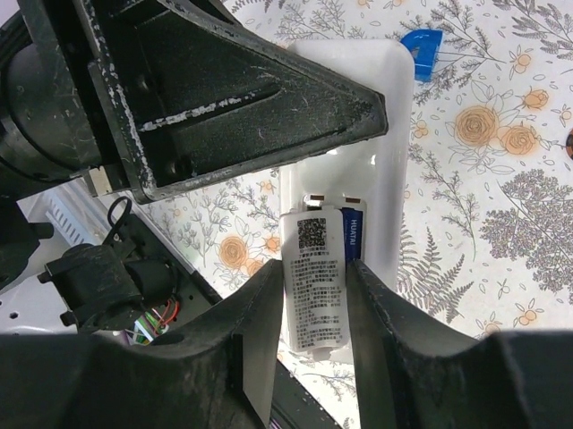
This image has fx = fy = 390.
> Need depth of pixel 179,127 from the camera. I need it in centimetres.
13.8cm.
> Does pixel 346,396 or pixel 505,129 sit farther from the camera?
Pixel 346,396.
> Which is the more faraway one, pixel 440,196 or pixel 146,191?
Pixel 440,196.
